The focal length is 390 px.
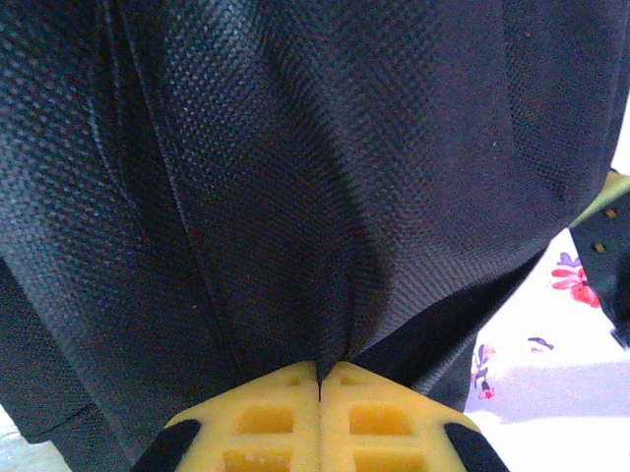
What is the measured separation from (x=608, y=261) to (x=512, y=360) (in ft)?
1.999

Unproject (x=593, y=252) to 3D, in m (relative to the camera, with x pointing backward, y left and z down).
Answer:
(-0.183, -0.133, 0.008)

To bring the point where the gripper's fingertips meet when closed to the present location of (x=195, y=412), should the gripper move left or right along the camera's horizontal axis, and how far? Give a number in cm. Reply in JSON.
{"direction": "left", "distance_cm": 2.2}

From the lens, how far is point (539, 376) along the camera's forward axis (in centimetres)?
67.6

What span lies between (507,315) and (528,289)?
6.0cm

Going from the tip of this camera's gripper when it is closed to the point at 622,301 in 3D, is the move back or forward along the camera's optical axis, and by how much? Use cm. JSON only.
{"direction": "forward", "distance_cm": 8.4}

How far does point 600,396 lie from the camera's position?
626 mm

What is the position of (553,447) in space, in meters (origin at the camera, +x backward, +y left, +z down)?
(-0.656, -0.409, 0.364)

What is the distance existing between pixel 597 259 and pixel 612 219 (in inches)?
0.78

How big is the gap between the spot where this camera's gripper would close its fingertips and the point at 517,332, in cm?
72.6

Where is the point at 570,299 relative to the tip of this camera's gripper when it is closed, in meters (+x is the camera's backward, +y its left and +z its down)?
(-0.566, -0.440, 0.080)

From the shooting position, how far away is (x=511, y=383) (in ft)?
2.298

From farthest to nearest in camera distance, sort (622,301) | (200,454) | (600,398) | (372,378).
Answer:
(600,398)
(622,301)
(372,378)
(200,454)

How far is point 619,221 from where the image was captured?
17.4 cm

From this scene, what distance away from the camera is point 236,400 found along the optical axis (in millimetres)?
71

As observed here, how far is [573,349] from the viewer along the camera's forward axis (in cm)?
65.3

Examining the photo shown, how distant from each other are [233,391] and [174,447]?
18mm

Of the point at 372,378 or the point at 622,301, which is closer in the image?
the point at 372,378

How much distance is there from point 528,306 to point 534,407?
0.582 ft

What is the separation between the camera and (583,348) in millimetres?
646

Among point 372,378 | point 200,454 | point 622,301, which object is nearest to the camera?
point 200,454

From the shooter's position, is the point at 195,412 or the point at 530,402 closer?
the point at 195,412

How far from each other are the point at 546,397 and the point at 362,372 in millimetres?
750

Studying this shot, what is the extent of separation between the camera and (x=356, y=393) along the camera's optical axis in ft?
0.241

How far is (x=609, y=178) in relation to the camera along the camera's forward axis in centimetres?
18.0

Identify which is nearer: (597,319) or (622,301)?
(622,301)

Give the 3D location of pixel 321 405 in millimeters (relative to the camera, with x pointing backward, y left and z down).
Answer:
(-69, -1, 31)
